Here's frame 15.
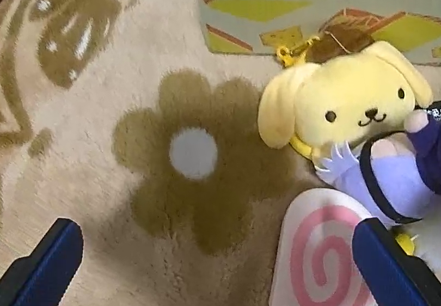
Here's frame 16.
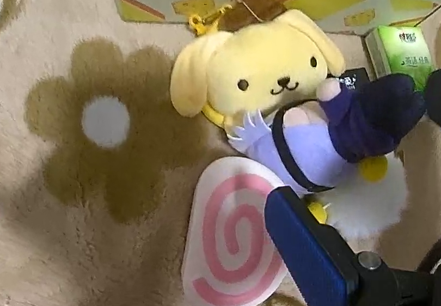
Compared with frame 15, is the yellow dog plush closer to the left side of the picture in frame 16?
Yes.
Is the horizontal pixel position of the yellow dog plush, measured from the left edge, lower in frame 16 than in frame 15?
Yes.
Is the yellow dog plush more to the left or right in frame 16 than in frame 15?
Left.
